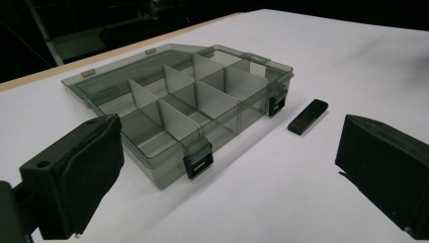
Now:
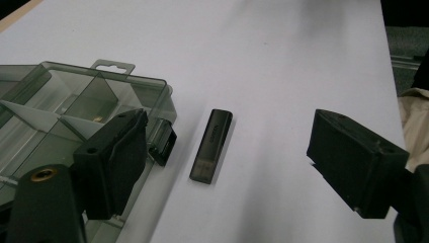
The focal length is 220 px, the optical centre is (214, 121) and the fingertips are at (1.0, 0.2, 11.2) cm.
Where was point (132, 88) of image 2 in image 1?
[265, 70]
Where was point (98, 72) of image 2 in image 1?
[249, 56]
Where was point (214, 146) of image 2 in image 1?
[310, 116]
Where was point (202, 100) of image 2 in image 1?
[306, 96]
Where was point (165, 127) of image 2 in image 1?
[283, 91]
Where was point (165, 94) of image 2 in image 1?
[286, 77]
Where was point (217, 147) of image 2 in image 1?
[312, 117]
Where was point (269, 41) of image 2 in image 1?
[372, 79]
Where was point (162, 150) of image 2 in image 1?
[273, 108]
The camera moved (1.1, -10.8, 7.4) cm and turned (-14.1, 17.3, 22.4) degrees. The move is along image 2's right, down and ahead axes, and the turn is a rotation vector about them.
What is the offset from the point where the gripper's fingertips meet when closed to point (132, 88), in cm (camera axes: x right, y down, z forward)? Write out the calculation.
In image 1: (265, 70)
Lens distortion: small
With the camera's turn undone = (265, 70) rotated by (14.1, -17.3, -22.4) degrees = (164, 6)
Shift in y = 6 - 88 = -82 px
Pixels from centre = 6 - 121 = -115 px
Depth = (focal length * move down - pixels from centre * move ahead) / shift = (220 * (-10.8) - (-115) * 7.4) / (-82) = (-2376 - (-851)) / (-82) = -1525 / (-82) = 18.6 cm
Right of the camera = (x - centre x) * depth / focal length = (132 - 214) * 18.6 / 220 = -6.9 cm
Down from the camera = (y - centre y) * depth / focal length = (88 - 121) * 18.6 / 220 = -2.8 cm
Offset = (right, down, depth) - fingertips = (-6.9, -2.8, 18.6) - (1.0, 0.2, 11.2) = (-7.9, -3.0, 7.4) cm
Would the fingertips close on that exact spot? no
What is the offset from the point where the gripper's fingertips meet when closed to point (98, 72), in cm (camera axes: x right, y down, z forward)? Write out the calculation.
In image 1: (249, 56)
Lens distortion: small
With the camera's turn undone = (249, 56) rotated by (14.1, -17.3, -22.4) degrees = (141, -6)
Shift in y = -6 - 72 = -78 px
Pixels from centre = -6 - 121 = -127 px
Depth = (focal length * move down - pixels from centre * move ahead) / shift = (220 * (-10.8) - (-127) * 7.4) / (-78) = (-2376 - (-939.8)) / (-78) = -1436.2 / (-78) = 18.4 cm
Right of the camera = (x - centre x) * depth / focal length = (98 - 214) * 18.4 / 220 = -9.7 cm
Down from the camera = (y - centre y) * depth / focal length = (72 - 121) * 18.4 / 220 = -4.1 cm
Offset = (right, down, depth) - fingertips = (-9.7, -4.1, 18.4) - (1.0, 0.2, 11.2) = (-10.7, -4.3, 7.2) cm
Would the fingertips close on that exact spot? no
